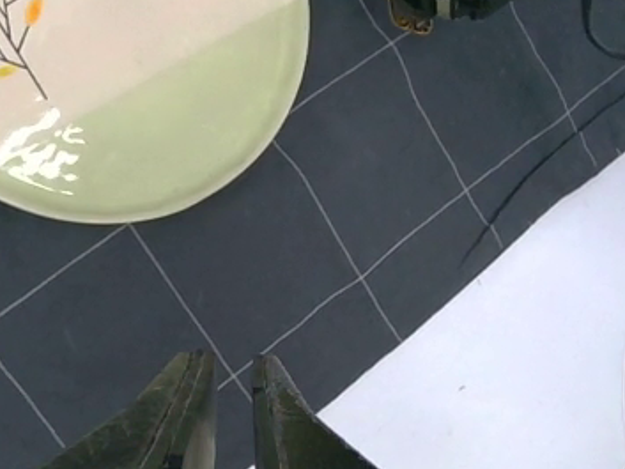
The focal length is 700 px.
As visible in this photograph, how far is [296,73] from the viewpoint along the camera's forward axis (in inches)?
14.22

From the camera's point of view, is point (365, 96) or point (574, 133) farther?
point (574, 133)

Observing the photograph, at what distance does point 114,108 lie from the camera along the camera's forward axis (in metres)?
0.327

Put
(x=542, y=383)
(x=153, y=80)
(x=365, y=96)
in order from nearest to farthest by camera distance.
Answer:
(x=153, y=80), (x=365, y=96), (x=542, y=383)

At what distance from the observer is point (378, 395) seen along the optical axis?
1.271ft

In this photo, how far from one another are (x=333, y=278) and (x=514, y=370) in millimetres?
136

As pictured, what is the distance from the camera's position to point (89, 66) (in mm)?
323

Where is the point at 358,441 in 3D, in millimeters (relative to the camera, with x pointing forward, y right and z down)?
(382, 25, 115)

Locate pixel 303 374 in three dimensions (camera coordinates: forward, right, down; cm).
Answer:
(36.9, -0.5, 7.5)

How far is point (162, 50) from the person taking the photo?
1.108 feet

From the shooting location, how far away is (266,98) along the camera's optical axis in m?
0.358

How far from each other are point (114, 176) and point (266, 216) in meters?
0.081

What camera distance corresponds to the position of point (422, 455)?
0.399 m

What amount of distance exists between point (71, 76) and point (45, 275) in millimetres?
93

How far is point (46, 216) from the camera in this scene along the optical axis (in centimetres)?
30.7

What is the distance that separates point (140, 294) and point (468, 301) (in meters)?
0.193

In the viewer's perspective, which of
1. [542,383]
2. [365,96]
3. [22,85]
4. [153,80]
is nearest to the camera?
[22,85]

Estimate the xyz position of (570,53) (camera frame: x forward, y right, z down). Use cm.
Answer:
(44.8, 15.8, -11.0)

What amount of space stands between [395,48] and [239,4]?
0.093 meters

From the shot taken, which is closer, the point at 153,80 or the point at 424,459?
the point at 153,80

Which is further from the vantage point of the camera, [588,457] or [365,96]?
[588,457]

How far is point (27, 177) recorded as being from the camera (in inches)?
12.16

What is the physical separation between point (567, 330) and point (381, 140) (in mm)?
174
